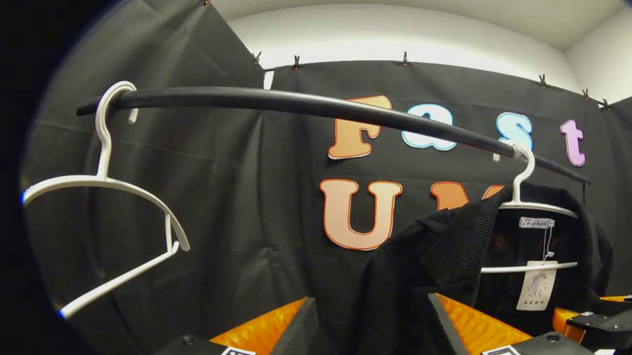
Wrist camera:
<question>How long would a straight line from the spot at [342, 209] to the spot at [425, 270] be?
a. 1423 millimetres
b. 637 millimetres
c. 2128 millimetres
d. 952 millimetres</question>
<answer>b. 637 millimetres</answer>
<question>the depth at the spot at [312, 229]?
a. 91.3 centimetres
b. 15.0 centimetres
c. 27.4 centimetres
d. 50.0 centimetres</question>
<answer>a. 91.3 centimetres</answer>
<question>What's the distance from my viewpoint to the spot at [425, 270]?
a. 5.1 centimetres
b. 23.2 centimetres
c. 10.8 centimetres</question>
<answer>b. 23.2 centimetres</answer>
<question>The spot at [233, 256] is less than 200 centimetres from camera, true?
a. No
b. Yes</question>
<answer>b. Yes</answer>
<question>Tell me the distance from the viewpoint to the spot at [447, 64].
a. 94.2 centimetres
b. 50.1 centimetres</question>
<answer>a. 94.2 centimetres</answer>
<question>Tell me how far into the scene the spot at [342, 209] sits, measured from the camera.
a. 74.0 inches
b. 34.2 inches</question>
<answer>b. 34.2 inches</answer>
